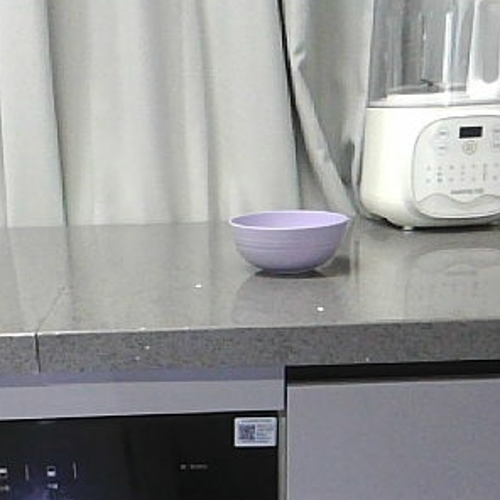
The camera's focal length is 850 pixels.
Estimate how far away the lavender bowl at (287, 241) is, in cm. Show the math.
Actual span ≈ 11.7 cm
Edge pixels: (234, 244), (341, 239)
Apparent span = √((341 − 234)² + (244 − 239)²) = 107 px
Depth = focal length × actual span / apparent span = 850 × 11.7 / 107 = 92.9 cm
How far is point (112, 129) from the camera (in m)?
1.346
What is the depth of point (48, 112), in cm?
131.6
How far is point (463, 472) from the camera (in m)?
0.820
